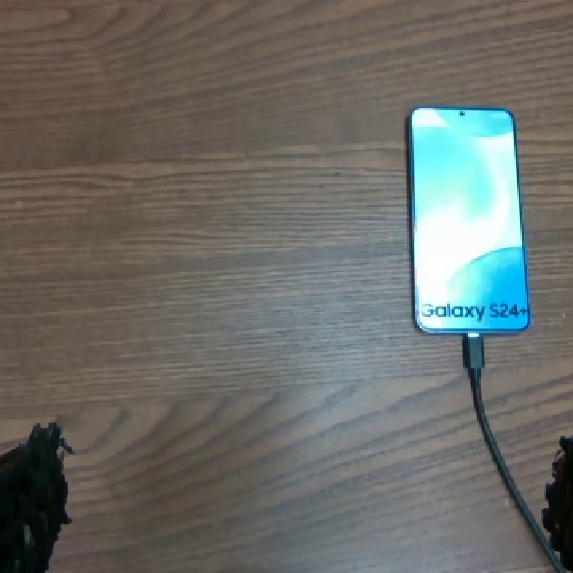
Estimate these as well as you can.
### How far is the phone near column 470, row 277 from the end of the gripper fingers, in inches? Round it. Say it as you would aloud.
eleven inches

